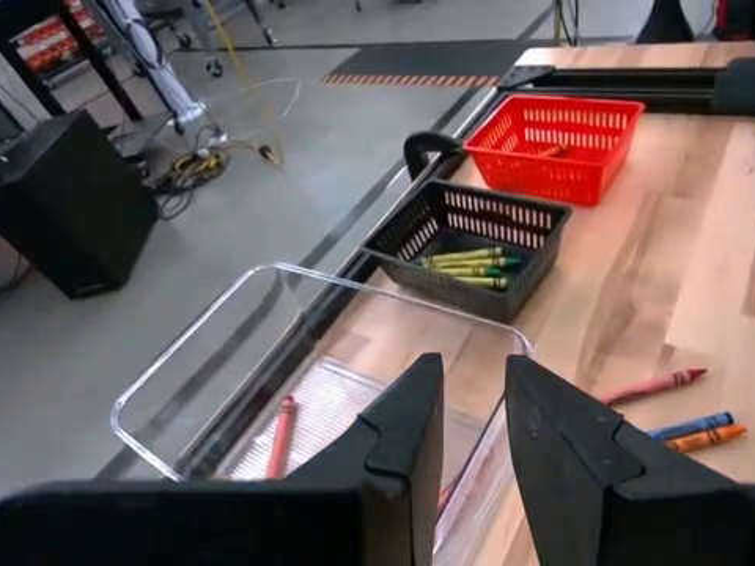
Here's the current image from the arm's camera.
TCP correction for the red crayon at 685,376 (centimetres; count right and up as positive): (16.3, -11.9)
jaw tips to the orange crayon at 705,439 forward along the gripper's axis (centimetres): 16.5
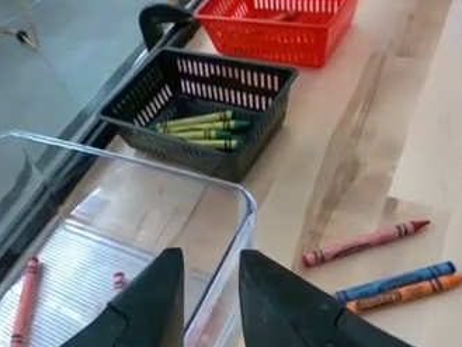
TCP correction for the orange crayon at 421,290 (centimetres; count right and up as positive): (14.9, -10.3)
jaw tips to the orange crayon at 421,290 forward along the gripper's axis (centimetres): 15.3
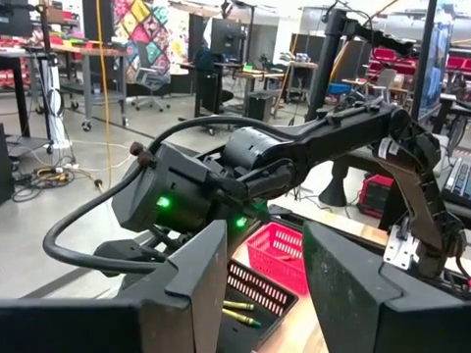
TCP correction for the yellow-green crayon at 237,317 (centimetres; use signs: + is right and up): (-1.0, -32.4)
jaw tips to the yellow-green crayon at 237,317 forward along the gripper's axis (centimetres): 30.3
